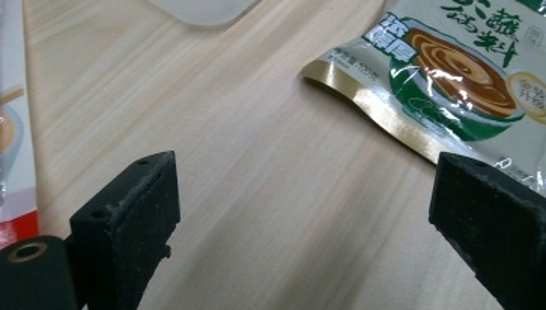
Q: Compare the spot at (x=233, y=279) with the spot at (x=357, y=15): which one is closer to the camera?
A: The spot at (x=233, y=279).
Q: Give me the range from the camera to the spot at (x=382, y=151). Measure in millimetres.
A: 145 millimetres.
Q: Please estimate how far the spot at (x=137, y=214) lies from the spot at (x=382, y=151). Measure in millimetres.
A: 108 millimetres.
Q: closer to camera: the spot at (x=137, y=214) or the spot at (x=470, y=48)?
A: The spot at (x=137, y=214).
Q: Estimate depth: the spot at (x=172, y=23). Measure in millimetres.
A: 172 millimetres.
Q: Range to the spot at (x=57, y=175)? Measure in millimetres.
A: 131 millimetres.
